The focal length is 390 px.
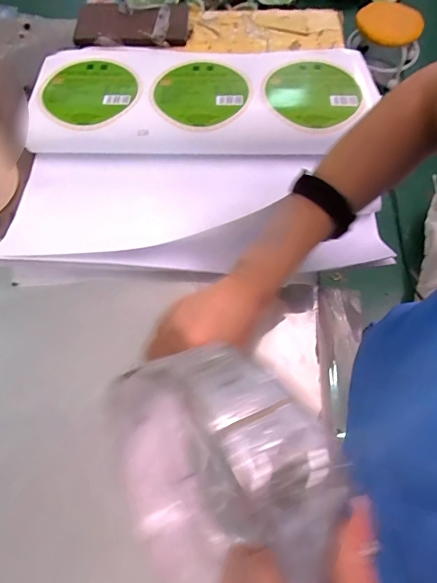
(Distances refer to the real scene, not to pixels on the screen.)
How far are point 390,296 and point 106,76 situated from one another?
0.977m

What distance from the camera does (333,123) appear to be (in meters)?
0.529

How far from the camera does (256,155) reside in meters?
0.547

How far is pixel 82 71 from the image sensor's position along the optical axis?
57.4cm

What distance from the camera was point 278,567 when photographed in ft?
0.494

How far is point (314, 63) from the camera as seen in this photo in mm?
572

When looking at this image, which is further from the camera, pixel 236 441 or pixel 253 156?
pixel 253 156

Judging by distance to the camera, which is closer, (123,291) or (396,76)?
(123,291)

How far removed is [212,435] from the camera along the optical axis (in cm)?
17.0

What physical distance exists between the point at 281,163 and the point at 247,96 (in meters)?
0.106

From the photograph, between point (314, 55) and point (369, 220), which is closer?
point (369, 220)

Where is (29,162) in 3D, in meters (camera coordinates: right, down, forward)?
(-0.272, -0.185, 0.553)

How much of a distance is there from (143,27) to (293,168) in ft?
1.108

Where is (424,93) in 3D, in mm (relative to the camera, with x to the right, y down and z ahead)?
(175, -169, 328)

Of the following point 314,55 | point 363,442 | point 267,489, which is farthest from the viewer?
point 314,55

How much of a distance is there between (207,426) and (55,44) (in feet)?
2.431

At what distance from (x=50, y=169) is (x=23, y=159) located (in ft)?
0.131

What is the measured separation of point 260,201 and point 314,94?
165mm

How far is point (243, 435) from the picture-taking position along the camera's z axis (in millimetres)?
172

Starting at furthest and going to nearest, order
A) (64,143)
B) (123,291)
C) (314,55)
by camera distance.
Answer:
1. (314,55)
2. (64,143)
3. (123,291)

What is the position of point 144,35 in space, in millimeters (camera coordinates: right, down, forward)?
(-116, -402, 605)

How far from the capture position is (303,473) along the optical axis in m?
0.170

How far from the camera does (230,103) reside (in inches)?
21.14
